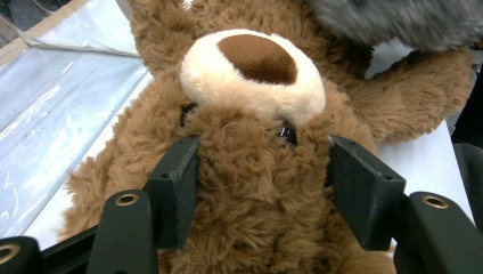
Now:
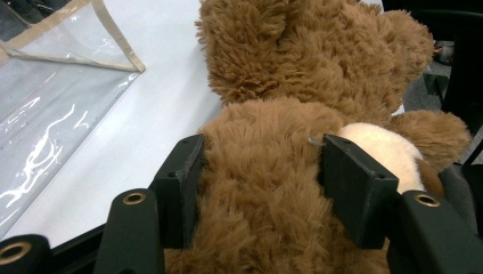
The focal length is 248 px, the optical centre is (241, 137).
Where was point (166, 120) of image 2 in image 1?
hidden
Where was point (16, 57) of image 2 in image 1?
[35, 47]
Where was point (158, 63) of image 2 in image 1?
hidden
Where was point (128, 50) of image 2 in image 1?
hidden
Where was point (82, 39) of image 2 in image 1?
[98, 26]
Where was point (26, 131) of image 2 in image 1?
[48, 120]
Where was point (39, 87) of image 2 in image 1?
[58, 76]
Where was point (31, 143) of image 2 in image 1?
[53, 131]
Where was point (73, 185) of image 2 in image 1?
hidden
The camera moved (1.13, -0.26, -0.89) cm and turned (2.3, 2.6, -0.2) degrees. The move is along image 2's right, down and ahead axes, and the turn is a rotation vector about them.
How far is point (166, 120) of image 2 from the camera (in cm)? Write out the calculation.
Same point in image 1: hidden, so can't triangulate
Depth by eye ≈ 25.2 cm
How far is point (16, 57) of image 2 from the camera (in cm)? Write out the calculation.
Same point in image 1: (35, 47)
Lens distortion: small
Corrected for the turn = (35, 47) rotated by (-2.3, -2.6, 0.2) degrees = (19, 54)
Parallax in x = 19 - 16 = 3 px, too small to triangulate
Depth by eye ≈ 33.6 cm
